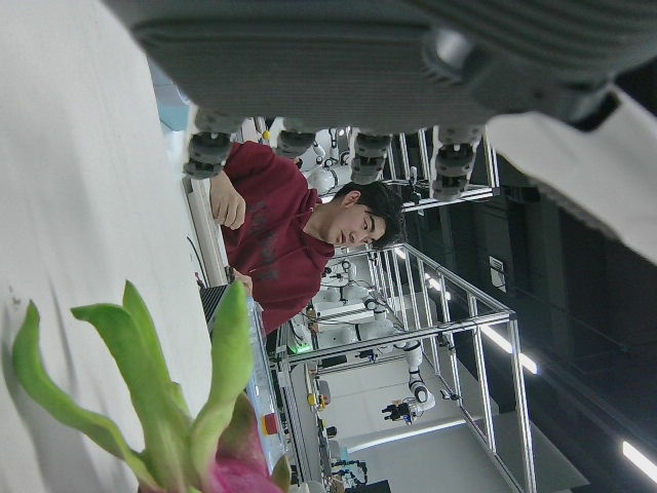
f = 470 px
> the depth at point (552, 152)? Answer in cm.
8.7 centimeters
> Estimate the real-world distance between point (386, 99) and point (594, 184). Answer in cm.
4.1 centimeters
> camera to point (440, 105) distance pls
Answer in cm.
8.8 centimeters
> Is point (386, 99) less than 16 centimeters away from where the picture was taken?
Yes
